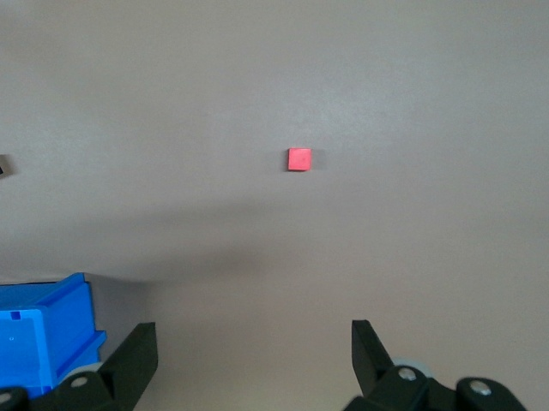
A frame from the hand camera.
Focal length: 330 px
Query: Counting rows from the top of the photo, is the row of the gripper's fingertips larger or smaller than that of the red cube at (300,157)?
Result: larger
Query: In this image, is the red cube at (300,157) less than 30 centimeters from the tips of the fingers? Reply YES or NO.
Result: NO
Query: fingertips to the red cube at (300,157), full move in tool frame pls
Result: right 5.3 centimeters, then up 9.5 centimeters, then forward 39.0 centimeters
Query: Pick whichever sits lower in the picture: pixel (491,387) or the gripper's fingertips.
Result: pixel (491,387)
